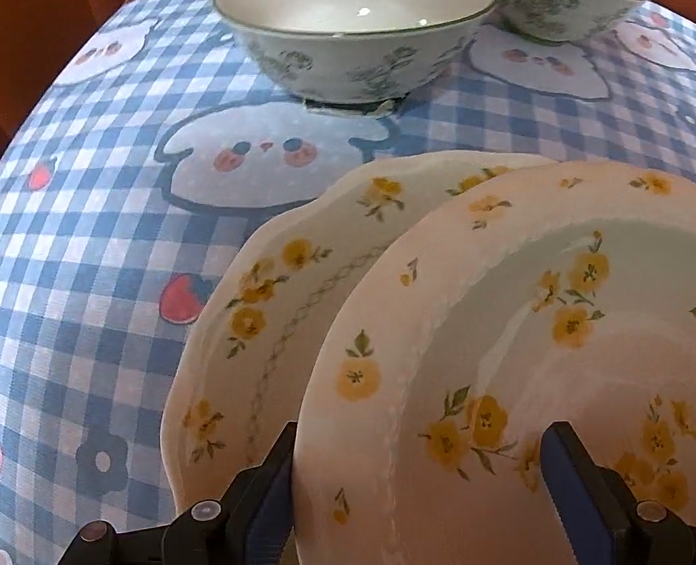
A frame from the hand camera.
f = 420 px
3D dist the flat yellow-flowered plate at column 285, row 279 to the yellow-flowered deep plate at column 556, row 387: 9.3 centimetres.
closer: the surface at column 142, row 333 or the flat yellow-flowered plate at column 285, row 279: The flat yellow-flowered plate at column 285, row 279.
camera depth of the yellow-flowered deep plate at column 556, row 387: 11.6 centimetres.
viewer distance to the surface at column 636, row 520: 5.7 centimetres.
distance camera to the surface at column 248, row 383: 12.4 centimetres.
